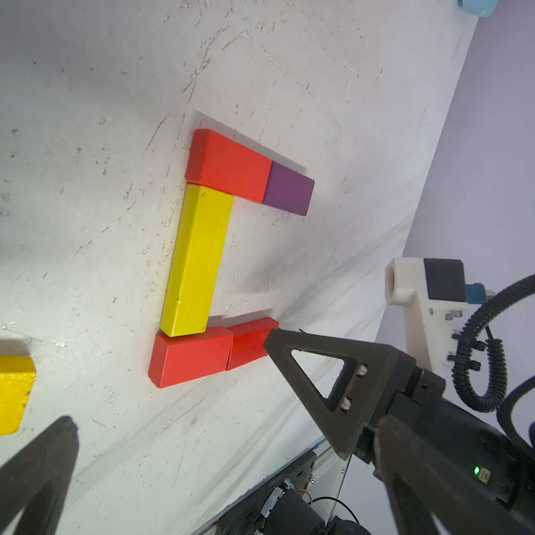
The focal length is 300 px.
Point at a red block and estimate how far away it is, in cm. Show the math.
Location: (188, 357)
Edge pixels: (189, 334), (193, 379)
Size in the image = √((193 - 189)² + (379 - 334)²) = 45 px
Physical size ≈ 3.2 cm
Distance from the camera = focal length × physical size / size in the image = 300 × 3.2 / 45 = 21.3 cm
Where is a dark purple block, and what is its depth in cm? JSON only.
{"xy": [289, 186], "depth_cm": 23.0}
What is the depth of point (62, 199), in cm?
13.9
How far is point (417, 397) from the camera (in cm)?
17.4
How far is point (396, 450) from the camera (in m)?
0.085
